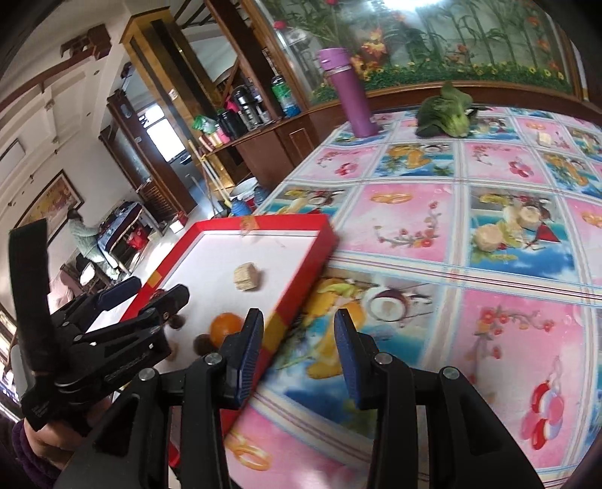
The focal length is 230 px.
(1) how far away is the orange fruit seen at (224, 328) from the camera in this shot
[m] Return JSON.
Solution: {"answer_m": 0.171}
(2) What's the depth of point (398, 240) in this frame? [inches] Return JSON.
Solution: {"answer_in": 8.4}
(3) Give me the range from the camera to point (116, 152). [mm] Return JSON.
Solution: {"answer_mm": 3195}
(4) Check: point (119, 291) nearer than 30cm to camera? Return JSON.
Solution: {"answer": true}
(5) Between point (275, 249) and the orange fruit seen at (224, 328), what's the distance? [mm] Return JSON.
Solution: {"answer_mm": 118}
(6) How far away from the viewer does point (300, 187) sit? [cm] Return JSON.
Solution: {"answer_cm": 37.3}
